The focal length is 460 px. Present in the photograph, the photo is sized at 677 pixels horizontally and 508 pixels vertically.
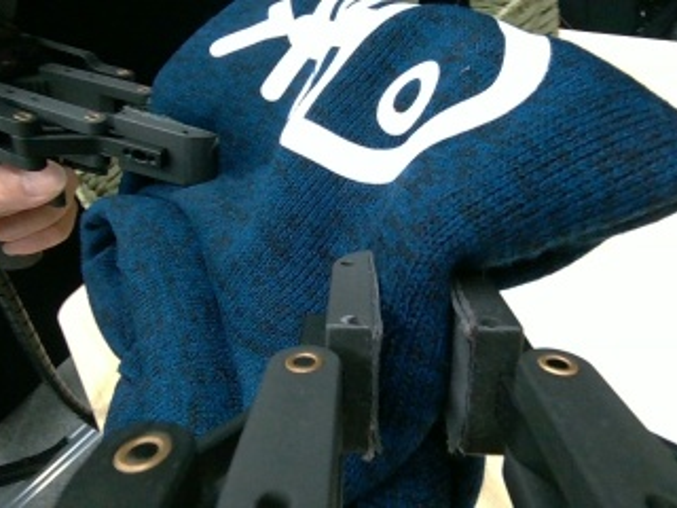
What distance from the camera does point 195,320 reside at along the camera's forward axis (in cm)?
14.6

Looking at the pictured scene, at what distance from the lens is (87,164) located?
0.191 m

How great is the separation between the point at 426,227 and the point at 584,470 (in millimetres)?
45

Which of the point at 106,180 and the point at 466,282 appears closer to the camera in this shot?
the point at 466,282

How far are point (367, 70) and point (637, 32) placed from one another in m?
1.535

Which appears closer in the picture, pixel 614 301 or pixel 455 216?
pixel 455 216

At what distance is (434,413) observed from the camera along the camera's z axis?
88 millimetres

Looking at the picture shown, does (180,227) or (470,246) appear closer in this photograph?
(470,246)

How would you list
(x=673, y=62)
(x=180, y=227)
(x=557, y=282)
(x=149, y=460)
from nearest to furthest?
(x=149, y=460) < (x=180, y=227) < (x=557, y=282) < (x=673, y=62)

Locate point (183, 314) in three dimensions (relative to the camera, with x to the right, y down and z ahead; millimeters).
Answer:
(-49, 19, 146)

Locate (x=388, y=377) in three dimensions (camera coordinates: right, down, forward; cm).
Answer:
(1.0, 2.4, 8.8)

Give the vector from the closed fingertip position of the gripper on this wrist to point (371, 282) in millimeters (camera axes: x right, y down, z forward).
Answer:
(-7, -1, -29)

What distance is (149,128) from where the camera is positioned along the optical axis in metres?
0.184

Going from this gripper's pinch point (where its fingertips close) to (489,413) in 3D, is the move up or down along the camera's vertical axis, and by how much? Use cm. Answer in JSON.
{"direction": "down", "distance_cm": 2.0}

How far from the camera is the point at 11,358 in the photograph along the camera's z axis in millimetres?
1128

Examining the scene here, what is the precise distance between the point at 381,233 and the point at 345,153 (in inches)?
1.29

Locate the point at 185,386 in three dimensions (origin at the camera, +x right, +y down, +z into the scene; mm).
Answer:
(-42, 36, 127)

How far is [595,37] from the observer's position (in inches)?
17.92

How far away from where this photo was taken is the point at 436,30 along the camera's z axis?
0.349 feet

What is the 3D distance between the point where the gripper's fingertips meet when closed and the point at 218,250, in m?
0.071

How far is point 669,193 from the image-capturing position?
0.073 metres

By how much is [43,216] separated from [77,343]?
0.299 m

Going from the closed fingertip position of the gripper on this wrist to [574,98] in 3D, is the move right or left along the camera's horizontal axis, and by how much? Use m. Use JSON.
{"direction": "right", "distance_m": 0.026}

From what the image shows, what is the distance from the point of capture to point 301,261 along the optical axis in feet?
0.388

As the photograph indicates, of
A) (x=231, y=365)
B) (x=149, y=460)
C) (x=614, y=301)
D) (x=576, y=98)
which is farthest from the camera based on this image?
(x=614, y=301)

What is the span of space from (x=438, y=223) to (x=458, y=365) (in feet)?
0.083

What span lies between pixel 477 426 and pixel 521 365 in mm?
16
